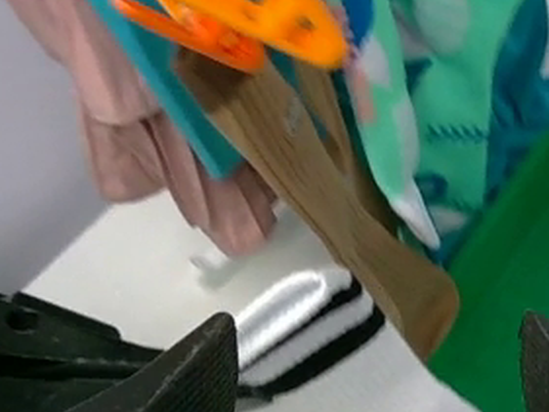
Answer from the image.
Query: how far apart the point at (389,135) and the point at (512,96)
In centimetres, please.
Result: ~23.2 cm
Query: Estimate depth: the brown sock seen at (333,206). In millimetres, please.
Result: ~404 mm
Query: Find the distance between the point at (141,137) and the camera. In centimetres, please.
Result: ~50.9 cm
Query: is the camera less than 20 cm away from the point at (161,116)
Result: No
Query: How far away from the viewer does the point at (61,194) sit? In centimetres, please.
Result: ~91.8 cm
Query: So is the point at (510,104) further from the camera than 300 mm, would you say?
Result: Yes
